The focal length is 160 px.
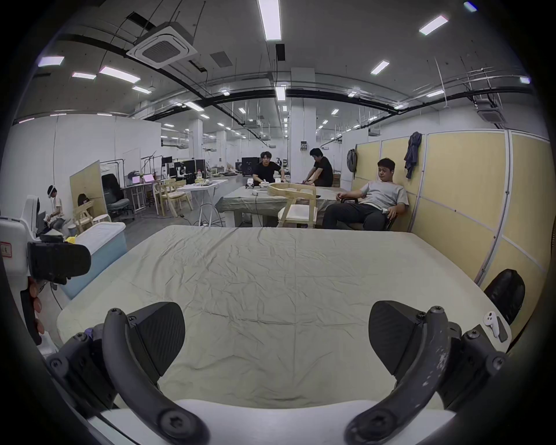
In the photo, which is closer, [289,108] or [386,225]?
[386,225]

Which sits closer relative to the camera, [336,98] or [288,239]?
[288,239]

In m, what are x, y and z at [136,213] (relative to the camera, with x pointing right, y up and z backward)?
(-3.672, 0.230, -3.203)

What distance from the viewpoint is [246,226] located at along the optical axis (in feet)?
8.227

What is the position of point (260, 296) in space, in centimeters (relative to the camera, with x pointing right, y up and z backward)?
(-6.4, -26.1, -54.3)

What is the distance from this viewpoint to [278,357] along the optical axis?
1.078 ft

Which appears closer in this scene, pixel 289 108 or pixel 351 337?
pixel 351 337

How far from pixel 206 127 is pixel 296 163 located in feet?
16.522

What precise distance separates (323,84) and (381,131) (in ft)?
14.046

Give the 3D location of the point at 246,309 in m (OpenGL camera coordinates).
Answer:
(-0.103, -0.283, -0.481)

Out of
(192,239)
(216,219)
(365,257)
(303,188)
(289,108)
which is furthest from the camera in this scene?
(289,108)

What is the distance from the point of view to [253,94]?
15.672 ft

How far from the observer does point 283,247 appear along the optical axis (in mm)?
869

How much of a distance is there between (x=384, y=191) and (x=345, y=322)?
1.558m

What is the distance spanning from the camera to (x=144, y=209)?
3.504m

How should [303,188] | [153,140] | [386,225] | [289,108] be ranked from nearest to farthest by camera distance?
[386,225] < [303,188] < [153,140] < [289,108]

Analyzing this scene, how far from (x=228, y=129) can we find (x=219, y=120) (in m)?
0.685

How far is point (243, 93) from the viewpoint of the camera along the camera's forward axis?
4.776 meters

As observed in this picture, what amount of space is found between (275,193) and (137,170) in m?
4.548

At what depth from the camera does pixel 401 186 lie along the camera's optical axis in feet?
4.808

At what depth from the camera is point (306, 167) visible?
6234mm

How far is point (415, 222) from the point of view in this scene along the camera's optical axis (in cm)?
131.8

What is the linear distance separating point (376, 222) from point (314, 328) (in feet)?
3.719
